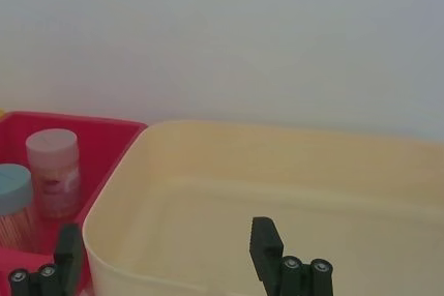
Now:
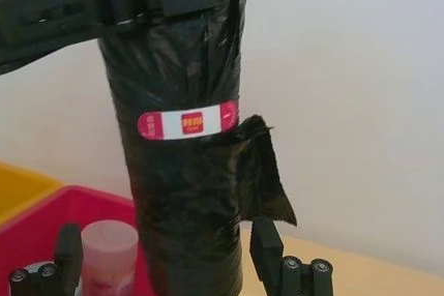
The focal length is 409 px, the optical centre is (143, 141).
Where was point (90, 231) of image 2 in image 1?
[33, 139]
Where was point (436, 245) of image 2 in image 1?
[322, 113]
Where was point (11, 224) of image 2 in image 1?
out of view
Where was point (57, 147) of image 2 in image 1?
out of view
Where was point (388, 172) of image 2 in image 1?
[279, 57]
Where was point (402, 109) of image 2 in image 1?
[283, 0]
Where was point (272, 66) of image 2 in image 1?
out of view
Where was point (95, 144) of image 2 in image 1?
[29, 73]
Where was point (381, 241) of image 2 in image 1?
[281, 117]
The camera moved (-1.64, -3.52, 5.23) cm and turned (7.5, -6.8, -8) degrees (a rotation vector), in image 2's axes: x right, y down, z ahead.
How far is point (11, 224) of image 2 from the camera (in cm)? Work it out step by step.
In image 1: out of view, so can't triangulate
Depth by eye: about 34.6 cm
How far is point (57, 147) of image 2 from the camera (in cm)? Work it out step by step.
In image 1: out of view, so can't triangulate
Depth by eye: about 50.6 cm
